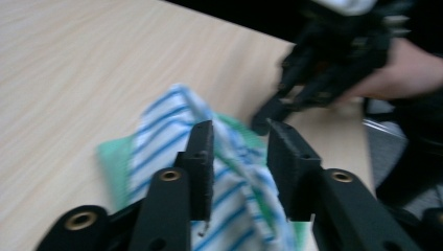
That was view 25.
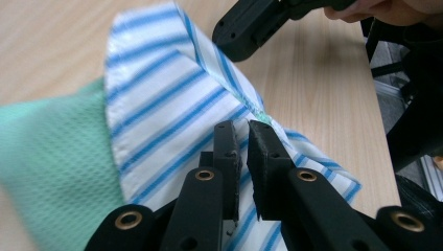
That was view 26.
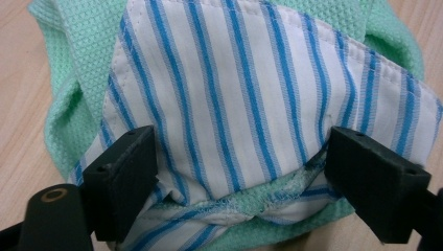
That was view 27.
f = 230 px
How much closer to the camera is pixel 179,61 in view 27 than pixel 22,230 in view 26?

0.8 inches

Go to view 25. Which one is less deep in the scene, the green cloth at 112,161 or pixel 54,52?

The green cloth at 112,161

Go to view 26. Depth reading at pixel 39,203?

4.2 inches

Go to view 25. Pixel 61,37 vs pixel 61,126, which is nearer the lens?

Pixel 61,126

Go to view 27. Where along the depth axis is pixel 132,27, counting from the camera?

3.4 inches

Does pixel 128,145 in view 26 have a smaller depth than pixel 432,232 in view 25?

No

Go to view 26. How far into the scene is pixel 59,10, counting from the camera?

7.3 inches

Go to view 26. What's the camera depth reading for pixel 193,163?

3.4 inches

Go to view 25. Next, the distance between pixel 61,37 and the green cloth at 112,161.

8.4 inches

